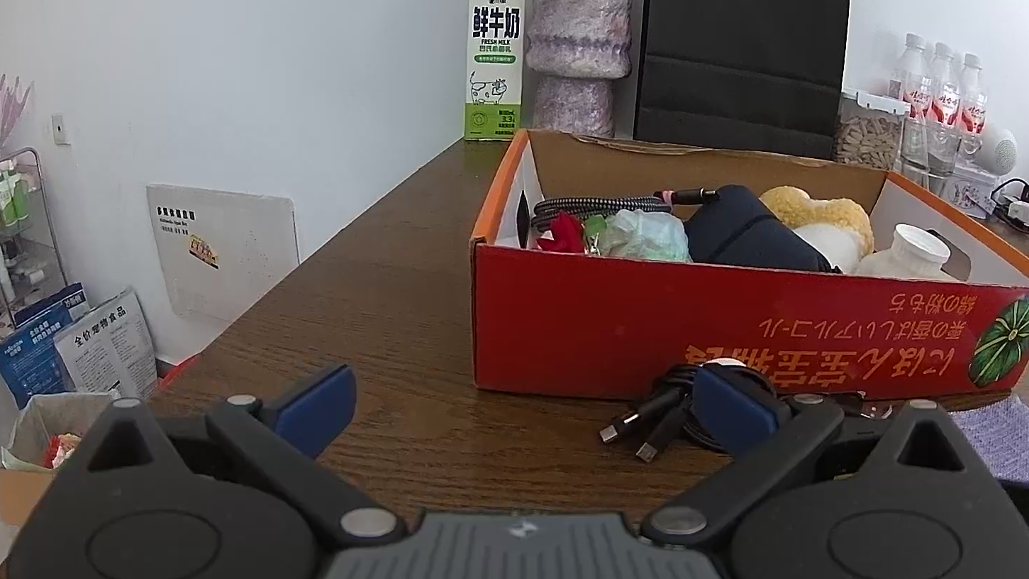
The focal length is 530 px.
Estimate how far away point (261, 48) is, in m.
0.791
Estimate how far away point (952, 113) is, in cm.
57.8
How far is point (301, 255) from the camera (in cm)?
93.1
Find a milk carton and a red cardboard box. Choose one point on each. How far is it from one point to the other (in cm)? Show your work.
Milk carton: pixel (496, 35), depth ≈ 63.2 cm
Red cardboard box: pixel (559, 324), depth ≈ 20.6 cm
Difference in the image plane ≈ 29.1 cm
Depth difference = 63.2 - 20.6 = 42.6 cm
Straight-line distance = sqrt(difference in the image plane^2 + depth difference^2) = sqrt(29.1^2 + 42.6^2) = 51.6 cm
